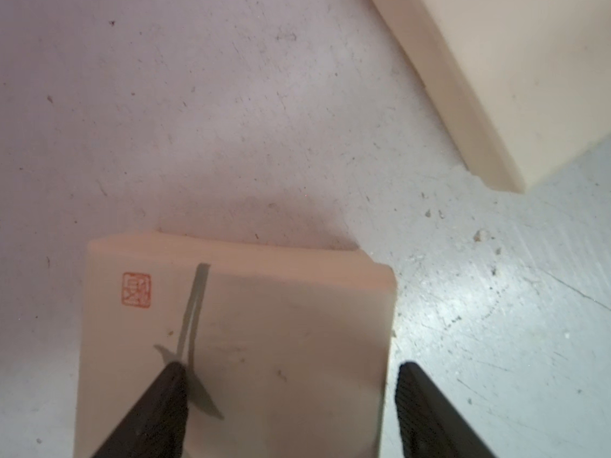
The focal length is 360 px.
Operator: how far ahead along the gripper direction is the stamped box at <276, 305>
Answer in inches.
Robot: ~0.5 in
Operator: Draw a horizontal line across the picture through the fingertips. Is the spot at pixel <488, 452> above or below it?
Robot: Below
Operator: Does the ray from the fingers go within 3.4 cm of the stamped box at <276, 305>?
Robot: Yes
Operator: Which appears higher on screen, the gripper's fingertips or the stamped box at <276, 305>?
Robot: The stamped box at <276, 305>
